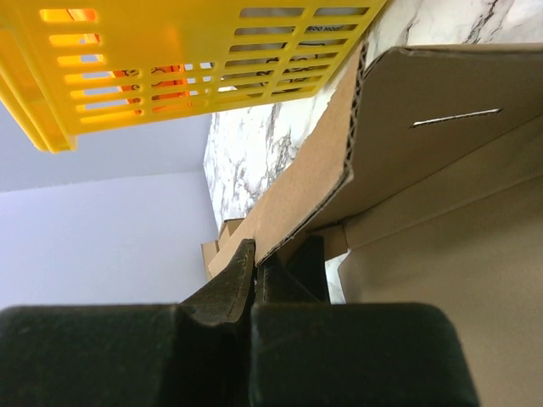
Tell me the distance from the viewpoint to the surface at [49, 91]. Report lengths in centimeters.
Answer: 18.9
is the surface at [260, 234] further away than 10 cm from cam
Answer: Yes
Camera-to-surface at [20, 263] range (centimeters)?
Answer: 73.6
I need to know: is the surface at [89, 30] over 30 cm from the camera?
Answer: No
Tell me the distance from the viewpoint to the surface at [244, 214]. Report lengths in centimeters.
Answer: 62.5
